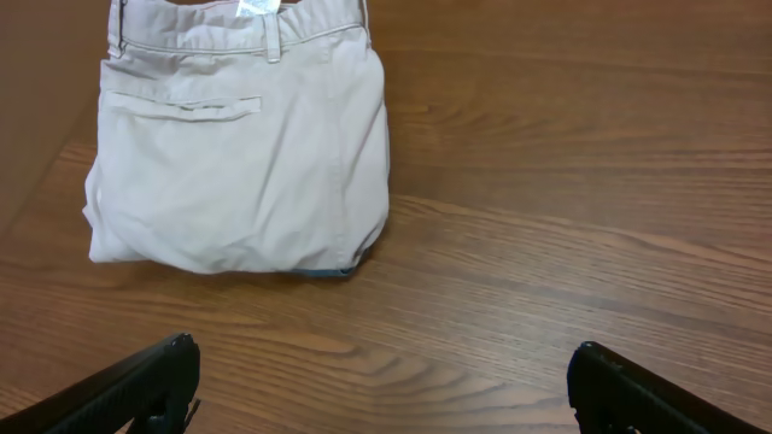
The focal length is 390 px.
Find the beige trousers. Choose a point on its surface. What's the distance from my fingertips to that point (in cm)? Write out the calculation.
Where the fingertips would meet: pixel (383, 356), depth ~ 9.5 cm
Beige trousers: pixel (241, 144), depth ~ 32.8 cm
Ahead = object depth - fingertip depth = 32.8 - 9.5 = 23.3 cm
Right of the fingertips ~ -12.1 cm
Down from the fingertips ~ -9.6 cm
Total distance = sqrt(ahead**2 + right**2 + down**2) = sqrt(23.3**2 + (-12.1)**2 + (-9.6)**2) = 28.0 cm
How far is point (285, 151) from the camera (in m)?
0.33
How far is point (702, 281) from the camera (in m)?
0.35
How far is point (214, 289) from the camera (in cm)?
40.4
